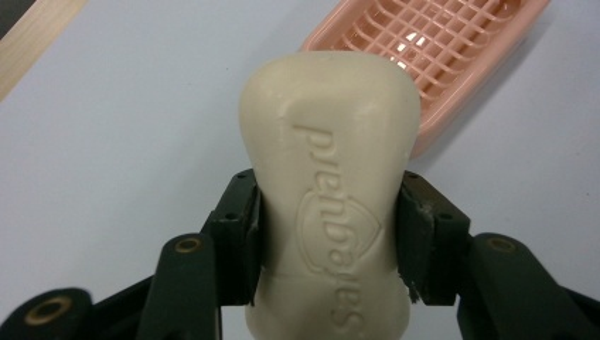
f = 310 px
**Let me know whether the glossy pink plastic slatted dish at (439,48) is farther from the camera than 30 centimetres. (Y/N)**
N

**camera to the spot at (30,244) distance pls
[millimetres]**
Somewhere near 212 millimetres.

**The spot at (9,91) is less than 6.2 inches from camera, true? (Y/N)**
N

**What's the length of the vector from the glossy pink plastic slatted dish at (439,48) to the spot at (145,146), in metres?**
0.198 metres

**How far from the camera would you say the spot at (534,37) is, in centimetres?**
Estimated at 18.2 centimetres.

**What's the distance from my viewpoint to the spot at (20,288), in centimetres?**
20.4 centimetres.

